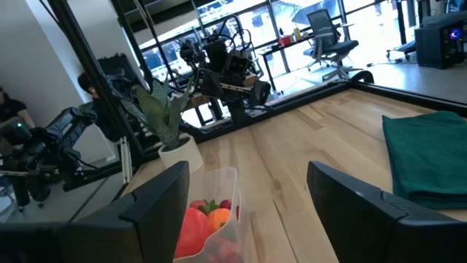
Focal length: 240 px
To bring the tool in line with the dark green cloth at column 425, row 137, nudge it right.
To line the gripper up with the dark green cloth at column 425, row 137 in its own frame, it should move 12 inches to the right and 3 inches down.
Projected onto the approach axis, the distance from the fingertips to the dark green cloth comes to 10 inches.
